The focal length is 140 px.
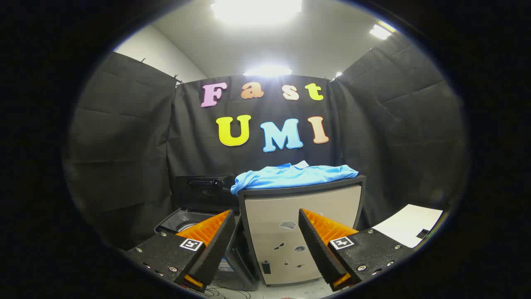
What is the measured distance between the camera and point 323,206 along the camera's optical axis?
1.164ft

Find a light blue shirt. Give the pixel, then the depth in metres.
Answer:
(290, 175), 0.424 metres

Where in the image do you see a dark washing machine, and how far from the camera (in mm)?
(183,219), 537 mm

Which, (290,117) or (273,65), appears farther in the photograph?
(273,65)

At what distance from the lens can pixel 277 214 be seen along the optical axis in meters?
0.360

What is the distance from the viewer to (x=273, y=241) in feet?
1.211

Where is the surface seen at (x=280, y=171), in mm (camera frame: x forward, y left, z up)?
(477, -36, -69)

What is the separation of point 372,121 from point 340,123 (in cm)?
37.2

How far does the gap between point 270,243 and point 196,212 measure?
44.4 cm

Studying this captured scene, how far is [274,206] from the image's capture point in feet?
1.174

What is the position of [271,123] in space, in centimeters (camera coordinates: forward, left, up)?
(119.9, -1.3, 33.2)

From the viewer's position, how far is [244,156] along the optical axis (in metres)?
1.163

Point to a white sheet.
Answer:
(408, 224)

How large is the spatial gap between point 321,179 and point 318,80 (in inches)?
58.00

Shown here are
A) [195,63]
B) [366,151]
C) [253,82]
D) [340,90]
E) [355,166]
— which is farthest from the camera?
[195,63]

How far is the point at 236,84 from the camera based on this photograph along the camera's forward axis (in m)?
1.213

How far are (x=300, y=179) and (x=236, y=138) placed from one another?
912 millimetres

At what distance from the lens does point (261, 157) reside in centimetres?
117.0

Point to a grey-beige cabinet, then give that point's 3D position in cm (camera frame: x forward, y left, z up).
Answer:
(277,209), at (35.8, -2.0, -17.7)

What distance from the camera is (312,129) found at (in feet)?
3.874

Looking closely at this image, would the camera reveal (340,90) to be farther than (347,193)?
Yes
